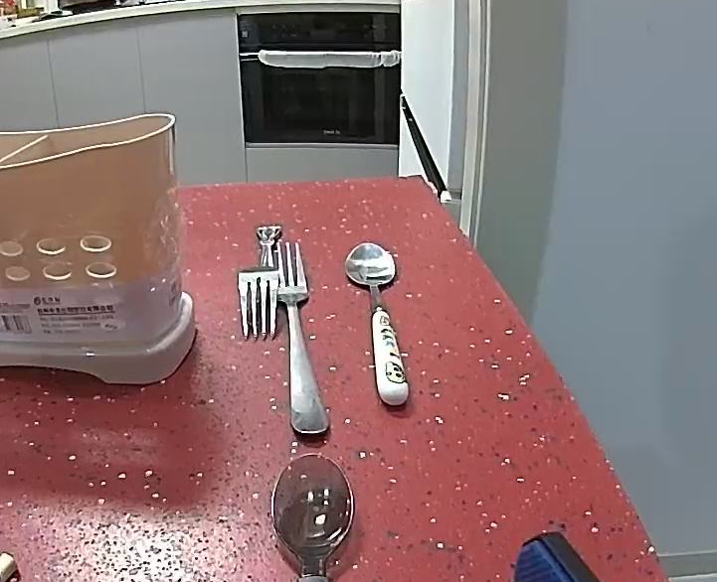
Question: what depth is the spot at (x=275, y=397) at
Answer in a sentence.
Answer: The range from the camera to the spot at (x=275, y=397) is 308 millimeters.

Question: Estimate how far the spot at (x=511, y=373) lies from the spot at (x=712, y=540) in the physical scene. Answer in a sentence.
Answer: The spot at (x=712, y=540) and the spot at (x=511, y=373) sit about 731 millimeters from each other.

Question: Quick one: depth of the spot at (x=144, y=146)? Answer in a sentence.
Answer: The depth of the spot at (x=144, y=146) is 267 millimeters.

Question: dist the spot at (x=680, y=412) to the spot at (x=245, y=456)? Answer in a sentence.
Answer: Between the spot at (x=680, y=412) and the spot at (x=245, y=456), the distance is 607 millimeters.

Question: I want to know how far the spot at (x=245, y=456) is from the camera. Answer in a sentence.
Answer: From the viewpoint of this photo, the spot at (x=245, y=456) is 267 millimeters away.

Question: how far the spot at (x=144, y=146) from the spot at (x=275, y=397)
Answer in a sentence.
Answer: Measured point to point, the spot at (x=144, y=146) and the spot at (x=275, y=397) are 142 millimeters apart.

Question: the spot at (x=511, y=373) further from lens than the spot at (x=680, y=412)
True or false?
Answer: false

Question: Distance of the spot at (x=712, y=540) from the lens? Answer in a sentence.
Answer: In this image, the depth of the spot at (x=712, y=540) is roughly 780 millimeters.

